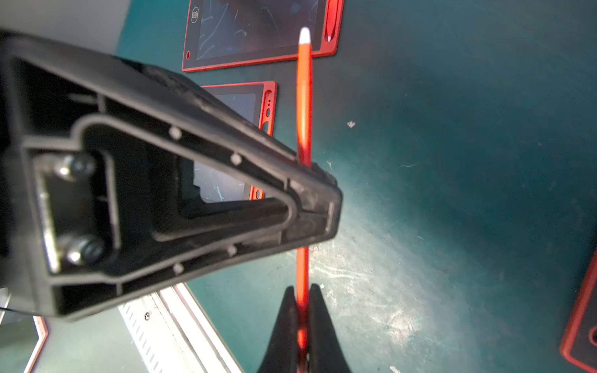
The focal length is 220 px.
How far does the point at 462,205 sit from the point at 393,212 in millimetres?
46

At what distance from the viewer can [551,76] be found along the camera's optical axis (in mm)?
141

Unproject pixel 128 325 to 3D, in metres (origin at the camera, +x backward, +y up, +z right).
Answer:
(-0.332, -0.190, -0.251)

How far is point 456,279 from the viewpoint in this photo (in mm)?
162

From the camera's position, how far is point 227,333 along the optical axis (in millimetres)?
253

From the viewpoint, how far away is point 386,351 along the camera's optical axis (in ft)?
0.596

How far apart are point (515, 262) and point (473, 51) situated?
5.57 inches

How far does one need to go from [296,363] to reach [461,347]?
162mm

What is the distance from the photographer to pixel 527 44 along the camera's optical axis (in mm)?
146

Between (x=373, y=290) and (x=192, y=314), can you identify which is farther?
(x=192, y=314)

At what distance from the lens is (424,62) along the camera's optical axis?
0.173 metres

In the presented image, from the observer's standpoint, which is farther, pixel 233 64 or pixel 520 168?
pixel 233 64

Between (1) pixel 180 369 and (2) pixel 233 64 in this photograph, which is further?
(1) pixel 180 369

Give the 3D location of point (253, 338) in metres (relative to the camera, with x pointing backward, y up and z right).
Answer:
(-0.238, -0.148, -0.048)

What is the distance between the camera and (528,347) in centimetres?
14.5

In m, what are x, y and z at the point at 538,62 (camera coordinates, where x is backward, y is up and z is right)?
(-0.144, 0.078, 0.161)

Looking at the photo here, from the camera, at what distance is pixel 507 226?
0.492 ft

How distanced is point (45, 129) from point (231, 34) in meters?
0.265

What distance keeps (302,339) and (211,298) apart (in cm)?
22.4

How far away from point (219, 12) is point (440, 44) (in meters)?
0.261

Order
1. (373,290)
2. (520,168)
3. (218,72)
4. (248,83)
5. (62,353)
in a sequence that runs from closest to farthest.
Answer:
(520,168)
(373,290)
(248,83)
(218,72)
(62,353)

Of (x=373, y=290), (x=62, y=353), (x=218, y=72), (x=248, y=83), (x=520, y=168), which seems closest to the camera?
(x=520, y=168)

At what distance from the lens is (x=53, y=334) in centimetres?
44.0
